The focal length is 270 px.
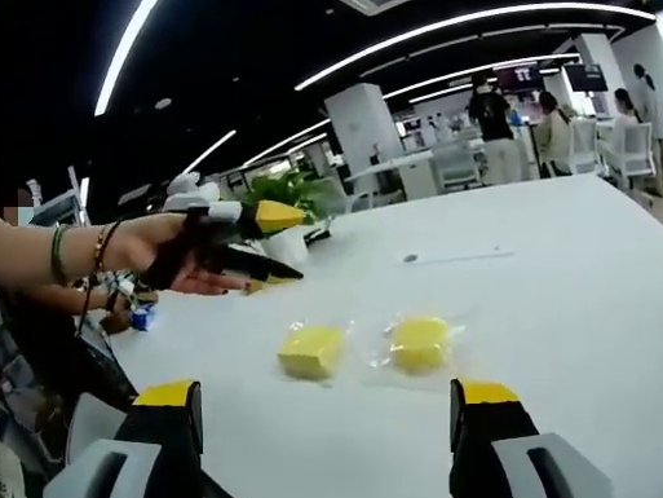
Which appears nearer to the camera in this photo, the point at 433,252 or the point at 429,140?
the point at 433,252

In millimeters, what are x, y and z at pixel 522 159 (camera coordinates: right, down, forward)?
(2180, -1051, 2434)

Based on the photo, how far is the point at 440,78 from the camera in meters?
4.837

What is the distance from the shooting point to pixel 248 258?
31.7 cm

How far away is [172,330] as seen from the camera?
2.610 ft

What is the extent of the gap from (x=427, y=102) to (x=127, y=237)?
6.595m

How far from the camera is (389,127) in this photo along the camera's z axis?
4987mm

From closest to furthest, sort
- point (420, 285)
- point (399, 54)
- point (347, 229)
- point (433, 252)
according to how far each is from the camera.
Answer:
point (420, 285)
point (433, 252)
point (347, 229)
point (399, 54)

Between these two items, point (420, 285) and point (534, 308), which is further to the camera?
point (420, 285)

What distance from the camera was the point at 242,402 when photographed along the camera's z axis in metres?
0.373

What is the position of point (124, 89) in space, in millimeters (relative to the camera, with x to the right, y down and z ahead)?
(-2399, -1927, 2091)

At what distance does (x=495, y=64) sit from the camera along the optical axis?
13.862 ft

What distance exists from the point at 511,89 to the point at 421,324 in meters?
3.420

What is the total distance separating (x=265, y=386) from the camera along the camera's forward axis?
1.305 feet

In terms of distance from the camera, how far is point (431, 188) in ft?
10.163

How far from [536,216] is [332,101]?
532.3 cm

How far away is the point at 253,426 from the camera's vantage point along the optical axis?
0.318 meters

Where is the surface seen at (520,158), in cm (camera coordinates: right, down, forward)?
(208.4, -103.2, 237.1)

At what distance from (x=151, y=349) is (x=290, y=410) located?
64.3 centimetres

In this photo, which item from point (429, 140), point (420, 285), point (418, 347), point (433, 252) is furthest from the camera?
point (429, 140)

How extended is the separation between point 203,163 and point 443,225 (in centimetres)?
591.1

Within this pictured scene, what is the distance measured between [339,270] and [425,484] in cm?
60.4

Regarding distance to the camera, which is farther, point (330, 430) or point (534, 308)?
point (534, 308)
